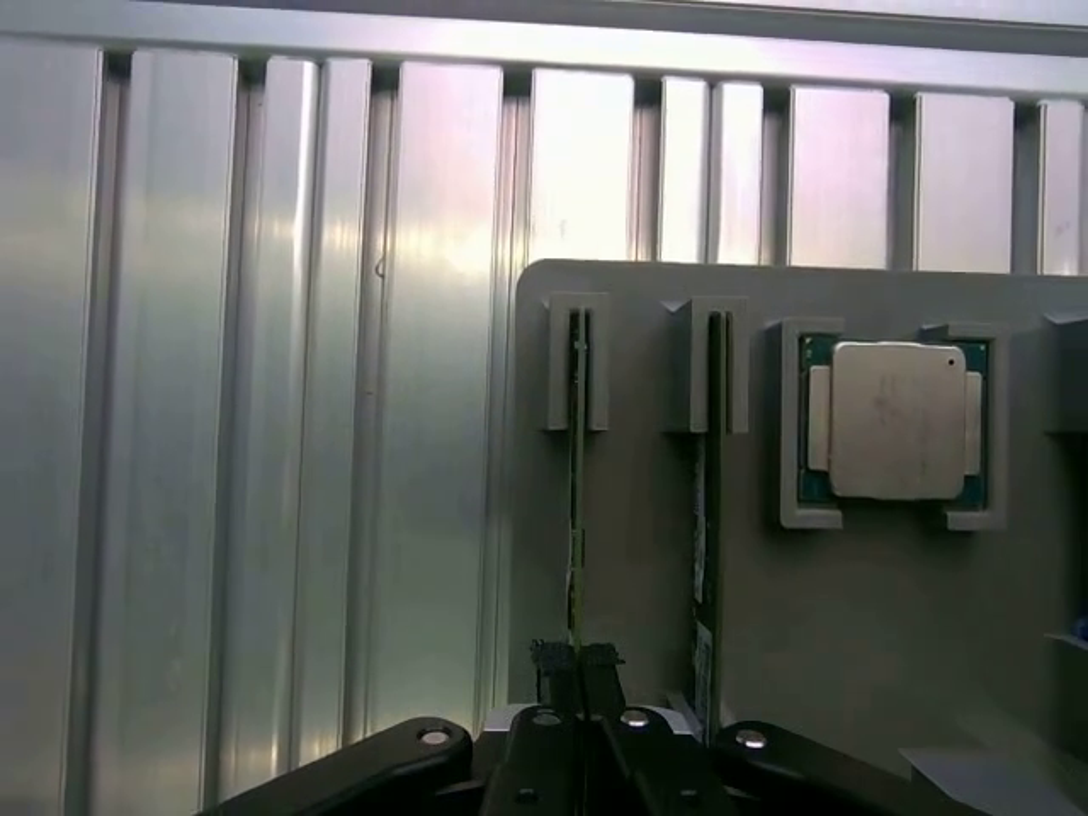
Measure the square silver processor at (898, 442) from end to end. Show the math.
True size ≈ 4.3 cm
Edges: (898, 342), (898, 498)
Size in pixels = 498 - 342 = 156 px
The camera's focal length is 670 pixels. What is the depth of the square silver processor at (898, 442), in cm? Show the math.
Depth = focal length * true size / size in pixels = 670 * 4.3 / 156 = 18.5 cm
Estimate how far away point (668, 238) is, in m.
0.203
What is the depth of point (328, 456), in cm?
19.7
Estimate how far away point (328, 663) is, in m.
0.196
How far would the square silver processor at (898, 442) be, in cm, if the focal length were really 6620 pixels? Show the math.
Depth = focal length * true size / size in pixels = 6620 * 4.3 / 156 = 182.5 cm
